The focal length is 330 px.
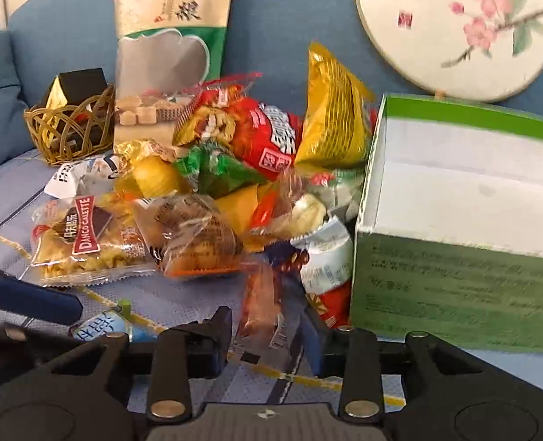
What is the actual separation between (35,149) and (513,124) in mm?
700

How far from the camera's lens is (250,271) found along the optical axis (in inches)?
7.26

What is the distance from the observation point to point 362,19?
0.276 m

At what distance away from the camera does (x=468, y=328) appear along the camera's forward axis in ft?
0.444

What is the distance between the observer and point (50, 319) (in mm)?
147

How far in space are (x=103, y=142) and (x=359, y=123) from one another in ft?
1.099

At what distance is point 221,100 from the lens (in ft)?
0.882

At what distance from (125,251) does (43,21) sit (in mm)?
595

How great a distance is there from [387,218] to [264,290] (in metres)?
0.128

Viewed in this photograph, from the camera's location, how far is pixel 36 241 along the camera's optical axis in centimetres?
19.5

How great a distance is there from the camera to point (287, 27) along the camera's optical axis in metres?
0.321

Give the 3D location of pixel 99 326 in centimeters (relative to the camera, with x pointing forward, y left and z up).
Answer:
(16.6, 10.0, -6.1)

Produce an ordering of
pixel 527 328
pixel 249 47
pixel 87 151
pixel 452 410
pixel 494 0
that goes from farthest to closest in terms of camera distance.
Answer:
pixel 87 151 → pixel 249 47 → pixel 494 0 → pixel 527 328 → pixel 452 410

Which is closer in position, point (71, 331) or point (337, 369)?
point (337, 369)

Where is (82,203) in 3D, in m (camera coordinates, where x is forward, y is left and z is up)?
(0.239, 0.154, 0.016)

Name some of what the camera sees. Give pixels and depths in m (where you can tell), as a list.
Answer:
- orange clear-wrapped snack (261, 299)
- box (483, 282): 0.118 m

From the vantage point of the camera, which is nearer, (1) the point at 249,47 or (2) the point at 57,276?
(2) the point at 57,276

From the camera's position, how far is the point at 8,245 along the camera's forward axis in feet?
0.768
